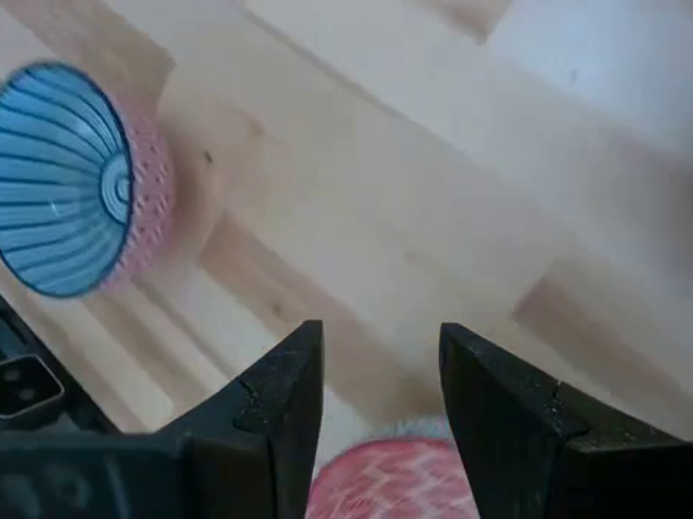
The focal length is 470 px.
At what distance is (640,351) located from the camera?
0.19 m

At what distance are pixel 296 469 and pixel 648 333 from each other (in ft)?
0.57

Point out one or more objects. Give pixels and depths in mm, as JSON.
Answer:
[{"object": "red bowl", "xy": [399, 476], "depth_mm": 173}]

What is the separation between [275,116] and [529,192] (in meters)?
0.14

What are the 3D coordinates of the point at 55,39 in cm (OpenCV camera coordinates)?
(-20.7, -15.6, 32.6)

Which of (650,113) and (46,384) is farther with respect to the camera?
(46,384)

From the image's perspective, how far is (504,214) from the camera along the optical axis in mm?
210

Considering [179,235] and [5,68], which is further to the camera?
[5,68]

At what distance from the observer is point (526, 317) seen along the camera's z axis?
21.1 cm

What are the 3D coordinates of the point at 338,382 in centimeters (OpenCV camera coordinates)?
(-0.5, 6.8, 25.8)

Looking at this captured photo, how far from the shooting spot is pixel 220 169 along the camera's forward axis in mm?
277

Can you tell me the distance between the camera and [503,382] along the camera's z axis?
7.4 cm

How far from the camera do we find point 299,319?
26.5cm

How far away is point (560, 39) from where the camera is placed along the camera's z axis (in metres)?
0.19

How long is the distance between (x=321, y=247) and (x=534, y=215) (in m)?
0.11

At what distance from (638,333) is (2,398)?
1.161 feet

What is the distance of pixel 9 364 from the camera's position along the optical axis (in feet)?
1.01

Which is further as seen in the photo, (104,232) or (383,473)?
(104,232)
